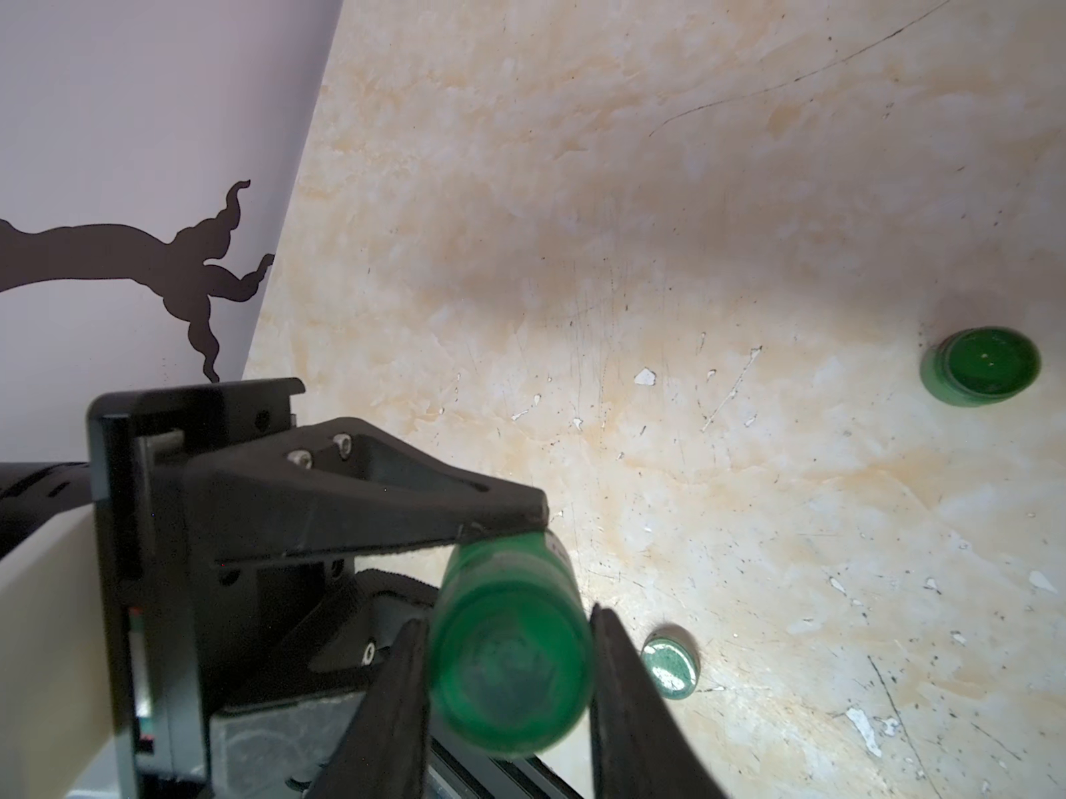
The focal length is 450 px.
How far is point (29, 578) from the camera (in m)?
0.080
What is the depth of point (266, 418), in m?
0.130
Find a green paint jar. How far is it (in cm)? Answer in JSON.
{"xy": [511, 642], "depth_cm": 8.1}
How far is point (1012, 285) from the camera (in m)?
0.220
